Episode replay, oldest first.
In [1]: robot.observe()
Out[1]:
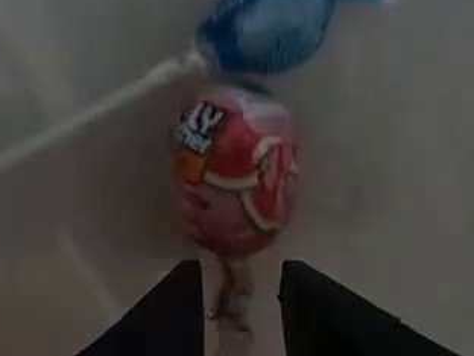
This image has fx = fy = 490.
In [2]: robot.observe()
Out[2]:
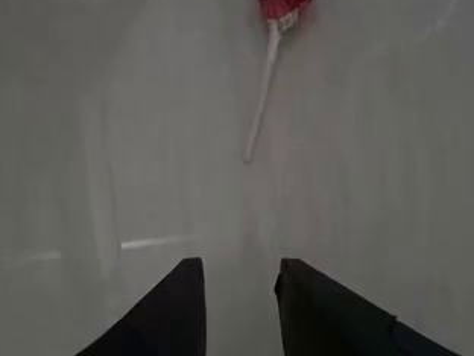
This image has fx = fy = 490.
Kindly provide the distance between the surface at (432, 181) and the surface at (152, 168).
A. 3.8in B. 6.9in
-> A
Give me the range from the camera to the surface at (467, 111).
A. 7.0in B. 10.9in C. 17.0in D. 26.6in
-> A
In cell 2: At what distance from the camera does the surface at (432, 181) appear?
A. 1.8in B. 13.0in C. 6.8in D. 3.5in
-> C
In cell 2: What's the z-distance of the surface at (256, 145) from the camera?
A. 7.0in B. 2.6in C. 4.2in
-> A
